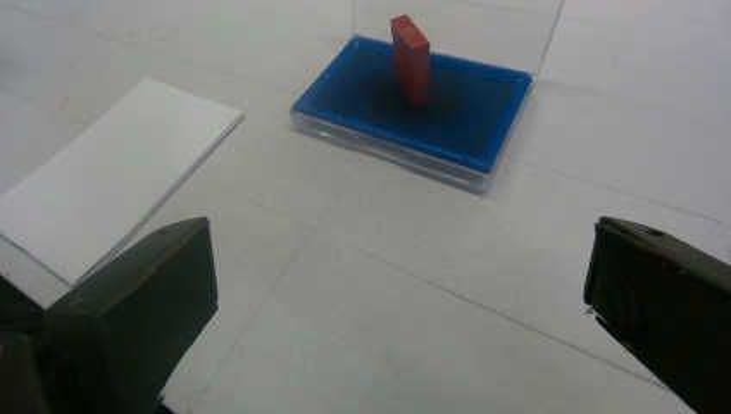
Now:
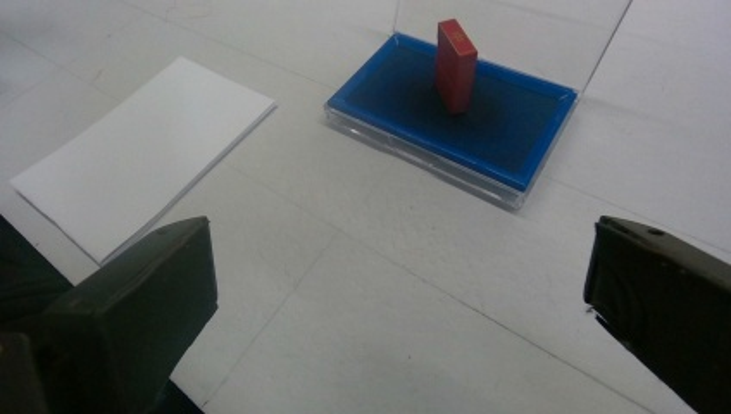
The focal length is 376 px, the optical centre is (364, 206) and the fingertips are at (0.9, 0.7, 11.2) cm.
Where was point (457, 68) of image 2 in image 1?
[412, 61]
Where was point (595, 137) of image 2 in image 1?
[554, 116]
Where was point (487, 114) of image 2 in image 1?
[447, 104]
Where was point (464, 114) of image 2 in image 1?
[426, 106]
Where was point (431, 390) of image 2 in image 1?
[413, 375]
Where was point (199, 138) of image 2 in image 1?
[168, 155]
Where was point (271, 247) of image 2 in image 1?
[246, 252]
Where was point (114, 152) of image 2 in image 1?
[84, 175]
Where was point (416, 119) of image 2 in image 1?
[380, 115]
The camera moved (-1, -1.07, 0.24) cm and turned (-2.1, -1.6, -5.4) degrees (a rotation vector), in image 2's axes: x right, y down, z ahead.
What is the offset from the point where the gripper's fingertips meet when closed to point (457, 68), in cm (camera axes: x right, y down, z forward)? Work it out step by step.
In image 1: (412, 61)
Lens distortion: small
Corrected for the turn = (412, 61) rotated by (2.1, 1.6, 5.4) degrees = (438, 50)
Shift in x = 438 − 457 = -19 px
Pixels from centre = 438 − 364 = 74 px
Depth = (focal length × move right − pixels from centre × move ahead) / shift = (376 × (-1) − 74 × 0.24) / (-19) = (-376 − 17.76) / (-19) = -393.76 / (-19) = 20.7 cm
Right of the camera = (x − centre x) × depth / focal length = (457 − 364) × 20.7 / 376 = 5.1 cm
Down from the camera = (y − centre y) × depth / focal length = (68 − 206) × 20.7 / 376 = -7.6 cm
From the fingertips = (right, down, depth) − fingertips = (5.1, -7.6, 20.7) − (0.9, 0.7, 11.2) = (4.2, -8.3, 9.5) cm
If I closed now, would that point be between the fingertips? no
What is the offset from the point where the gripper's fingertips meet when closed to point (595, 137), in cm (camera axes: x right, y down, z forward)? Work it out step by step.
In image 1: (554, 116)
Lens distortion: small, but the shift is too small to rely on once the turn is undone
Depth by eye ≈ 22.9 cm
Right of the camera ≈ 14.2 cm
Down from the camera ≈ -4.3 cm
From the fingertips = (right, down, depth) − fingertips = (14.2, -4.3, 22.9) − (0.9, 0.7, 11.2) = (13.3, -5.0, 11.7) cm
If I closed now, would that point be between the fingertips? no
